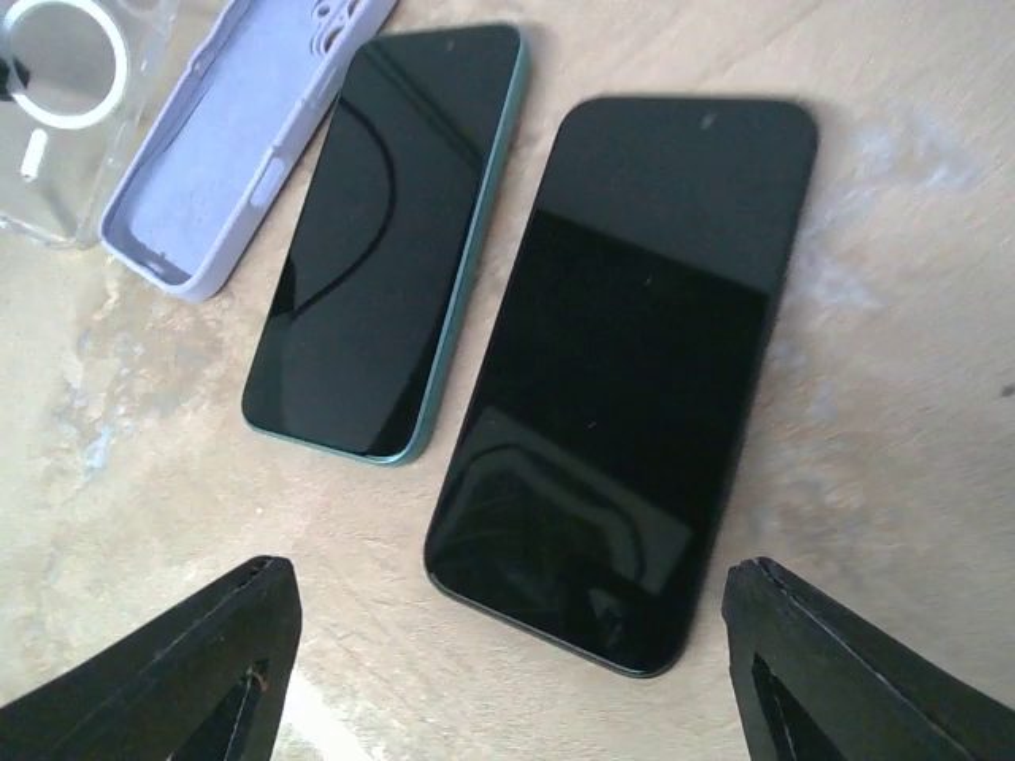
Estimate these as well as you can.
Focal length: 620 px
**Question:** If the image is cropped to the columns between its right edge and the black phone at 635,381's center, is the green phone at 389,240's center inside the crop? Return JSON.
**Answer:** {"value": "no"}

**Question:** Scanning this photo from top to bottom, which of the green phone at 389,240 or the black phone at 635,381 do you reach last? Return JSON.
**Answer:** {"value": "the black phone"}

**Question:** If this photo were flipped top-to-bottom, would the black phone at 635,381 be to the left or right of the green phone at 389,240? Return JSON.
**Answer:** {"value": "right"}

